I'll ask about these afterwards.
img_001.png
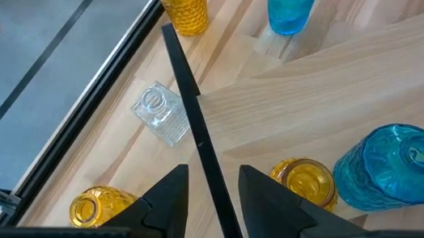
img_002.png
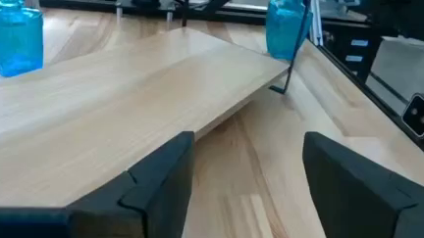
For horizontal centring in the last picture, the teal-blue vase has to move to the right.
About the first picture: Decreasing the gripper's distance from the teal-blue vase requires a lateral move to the right.
